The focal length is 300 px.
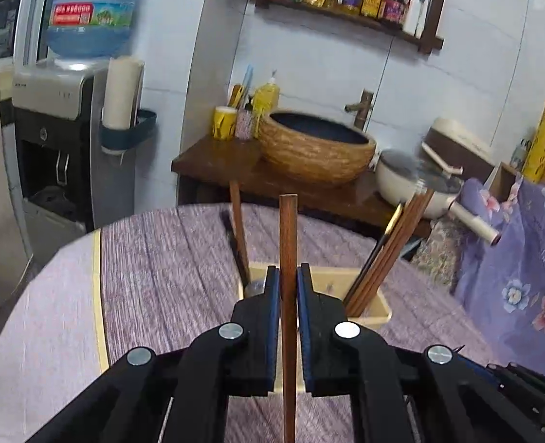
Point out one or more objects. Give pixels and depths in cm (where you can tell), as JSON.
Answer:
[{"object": "single brown chopstick", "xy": [287, 240], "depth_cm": 12.6}, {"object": "purple floral cloth", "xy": [540, 284]}, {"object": "woven basin", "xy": [316, 150], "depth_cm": 78.0}]

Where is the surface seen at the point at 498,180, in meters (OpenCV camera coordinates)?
(1.065, -0.170, 1.104)

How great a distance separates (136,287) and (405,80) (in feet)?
3.782

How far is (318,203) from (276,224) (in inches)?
8.26

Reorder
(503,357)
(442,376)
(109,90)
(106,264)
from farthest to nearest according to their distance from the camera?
(503,357)
(109,90)
(106,264)
(442,376)

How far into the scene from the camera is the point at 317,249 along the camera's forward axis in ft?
1.966

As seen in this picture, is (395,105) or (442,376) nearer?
(442,376)

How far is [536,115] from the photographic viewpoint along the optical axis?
0.923m

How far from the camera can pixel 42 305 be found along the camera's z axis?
1.048ft

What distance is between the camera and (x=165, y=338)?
1.165 feet

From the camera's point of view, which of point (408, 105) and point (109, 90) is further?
point (408, 105)

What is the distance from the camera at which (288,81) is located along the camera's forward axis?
43.00 inches

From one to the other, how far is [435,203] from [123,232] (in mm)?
783

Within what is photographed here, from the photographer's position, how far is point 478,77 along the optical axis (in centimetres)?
92.7

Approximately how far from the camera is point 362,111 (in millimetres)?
1022

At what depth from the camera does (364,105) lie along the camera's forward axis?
1.004m

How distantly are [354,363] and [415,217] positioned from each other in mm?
249

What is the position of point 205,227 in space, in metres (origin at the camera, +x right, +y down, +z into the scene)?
(-0.133, 0.012, 0.583)
